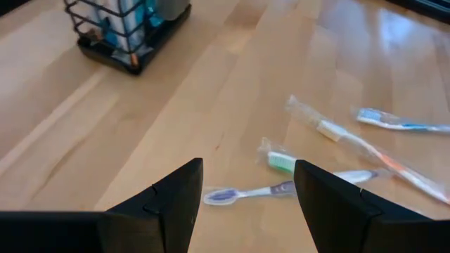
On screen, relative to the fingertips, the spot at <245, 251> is lower.
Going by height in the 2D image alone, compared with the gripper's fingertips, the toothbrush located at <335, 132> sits higher.
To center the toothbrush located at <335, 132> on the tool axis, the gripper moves 11.7 centimetres to the right and 4.0 centimetres down.
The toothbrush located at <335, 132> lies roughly 19.8 centimetres from the fingertips.
